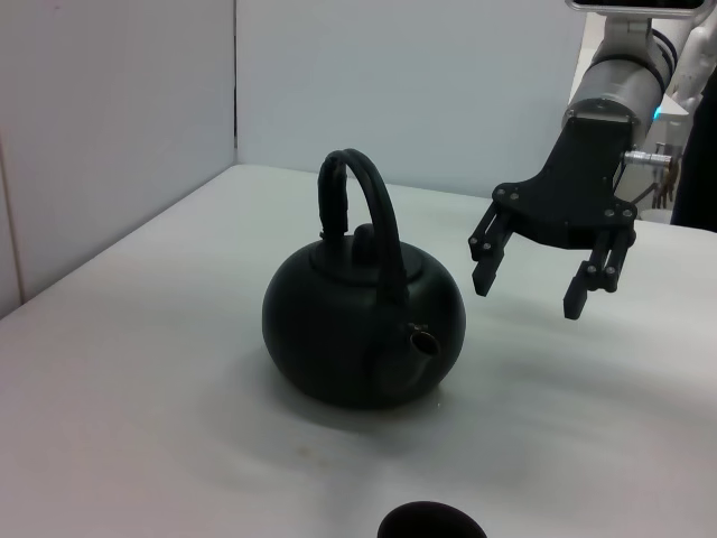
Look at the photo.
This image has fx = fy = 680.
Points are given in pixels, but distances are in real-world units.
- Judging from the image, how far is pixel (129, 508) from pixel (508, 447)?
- About 21.9 cm.
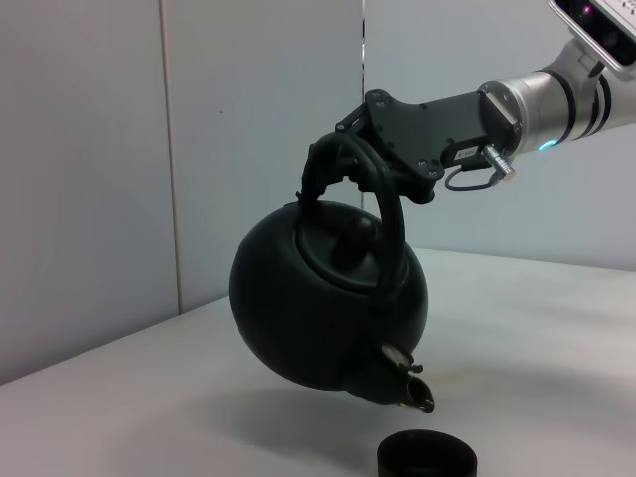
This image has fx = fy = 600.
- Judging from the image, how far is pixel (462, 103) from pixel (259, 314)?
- About 18.5 cm.
